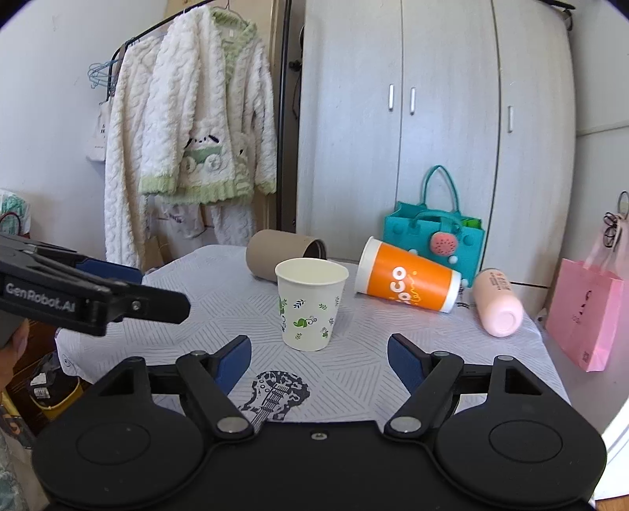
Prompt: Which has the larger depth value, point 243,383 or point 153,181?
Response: point 153,181

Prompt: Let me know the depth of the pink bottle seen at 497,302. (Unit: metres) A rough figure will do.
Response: 0.31 m

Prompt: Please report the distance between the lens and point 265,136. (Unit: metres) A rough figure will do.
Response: 0.92 m

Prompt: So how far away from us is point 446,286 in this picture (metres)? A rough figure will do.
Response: 0.35 m

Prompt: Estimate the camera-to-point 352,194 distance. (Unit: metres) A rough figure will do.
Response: 0.99 m

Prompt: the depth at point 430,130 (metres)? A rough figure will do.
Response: 0.84 m

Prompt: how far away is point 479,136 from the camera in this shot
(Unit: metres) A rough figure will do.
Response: 0.80 m

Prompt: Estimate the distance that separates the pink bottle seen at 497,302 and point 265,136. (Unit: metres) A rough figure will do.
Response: 0.89 m

